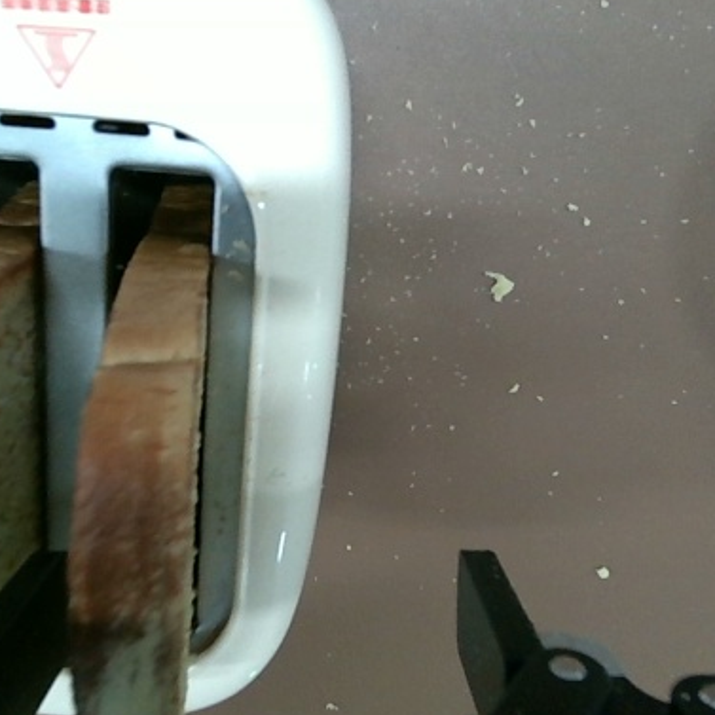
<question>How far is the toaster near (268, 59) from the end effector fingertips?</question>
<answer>0.115 metres.</answer>
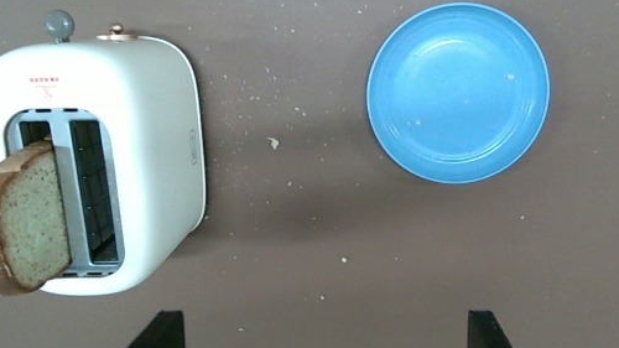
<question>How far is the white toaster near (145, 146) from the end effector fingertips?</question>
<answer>0.301 metres.</answer>
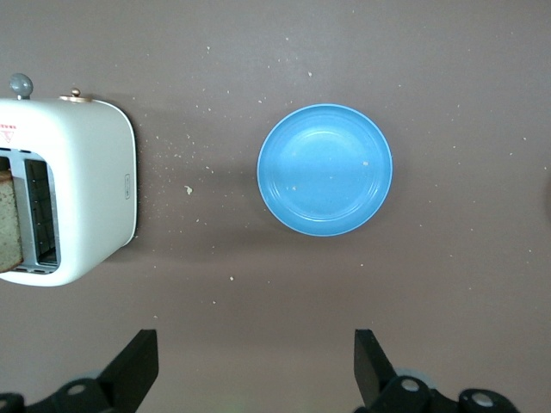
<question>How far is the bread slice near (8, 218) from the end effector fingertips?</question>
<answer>0.368 metres.</answer>
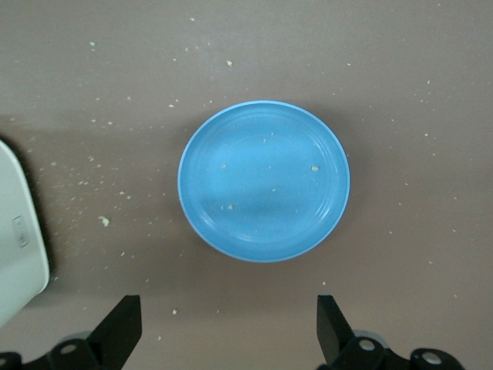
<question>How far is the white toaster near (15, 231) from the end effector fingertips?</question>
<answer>0.314 metres.</answer>
